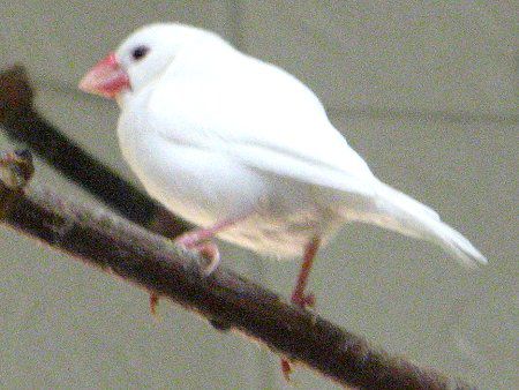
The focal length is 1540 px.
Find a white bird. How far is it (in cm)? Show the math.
Location: (246, 151)
Edges: (100, 61), (484, 262)
Apparent span = √((484 - 100)² + (262 - 61)²) = 433 px
Physical span ≈ 13.2 cm
Depth = focal length · physical span / apparent span = 1540 · 13.2 / 433 = 46.9 cm
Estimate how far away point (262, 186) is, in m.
0.463
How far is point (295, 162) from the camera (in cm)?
45.3
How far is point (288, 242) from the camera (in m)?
0.490
